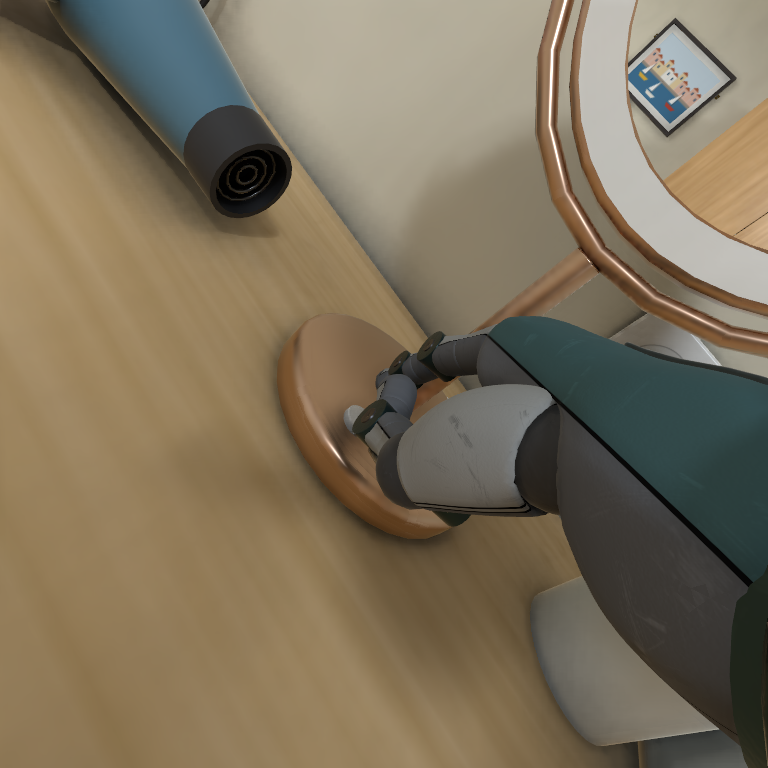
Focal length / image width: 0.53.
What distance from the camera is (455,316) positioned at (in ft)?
1.353

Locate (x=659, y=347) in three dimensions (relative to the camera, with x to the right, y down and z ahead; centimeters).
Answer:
(21.7, -2.9, 33.1)

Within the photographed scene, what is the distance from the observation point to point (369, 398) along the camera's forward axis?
0.227 m

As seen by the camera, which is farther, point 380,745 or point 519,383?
point 380,745

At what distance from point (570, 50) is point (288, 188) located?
0.840 feet

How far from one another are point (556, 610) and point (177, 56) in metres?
0.368

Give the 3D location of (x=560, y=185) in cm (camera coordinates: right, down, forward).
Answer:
(8.1, -9.1, 19.2)

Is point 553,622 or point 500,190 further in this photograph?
point 500,190

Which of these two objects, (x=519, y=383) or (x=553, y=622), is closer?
(x=519, y=383)

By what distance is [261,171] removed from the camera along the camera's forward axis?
0.259m

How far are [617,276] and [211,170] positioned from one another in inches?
8.06

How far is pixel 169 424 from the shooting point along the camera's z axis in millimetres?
159

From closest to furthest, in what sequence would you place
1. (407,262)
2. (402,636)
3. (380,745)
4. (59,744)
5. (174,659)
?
(59,744), (174,659), (380,745), (402,636), (407,262)

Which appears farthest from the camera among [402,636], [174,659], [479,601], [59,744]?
[479,601]

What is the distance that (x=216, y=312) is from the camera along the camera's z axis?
0.215m

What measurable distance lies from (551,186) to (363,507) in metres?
0.173

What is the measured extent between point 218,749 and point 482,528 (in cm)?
19.7

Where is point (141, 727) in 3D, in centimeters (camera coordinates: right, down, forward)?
(-6.1, 8.6, 10.5)

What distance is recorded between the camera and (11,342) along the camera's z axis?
0.447 ft

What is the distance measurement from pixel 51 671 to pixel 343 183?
0.446m

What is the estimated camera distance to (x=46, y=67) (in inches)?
9.21

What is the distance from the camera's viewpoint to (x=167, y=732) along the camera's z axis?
10.8 cm

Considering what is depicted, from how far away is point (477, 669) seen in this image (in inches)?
7.82
